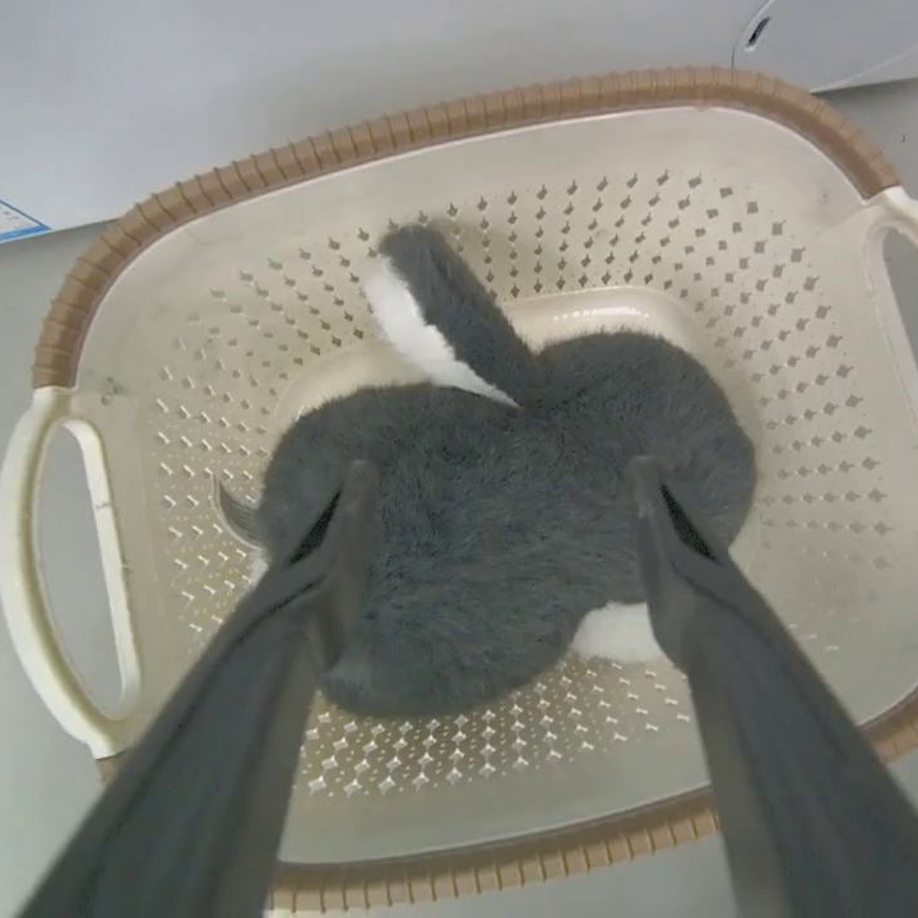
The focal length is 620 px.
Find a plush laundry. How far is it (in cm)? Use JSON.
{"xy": [513, 561], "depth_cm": 22.9}
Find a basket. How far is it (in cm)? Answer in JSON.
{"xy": [474, 116], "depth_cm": 21.5}
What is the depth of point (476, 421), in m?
0.24
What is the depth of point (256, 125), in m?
0.29
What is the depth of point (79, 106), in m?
0.26
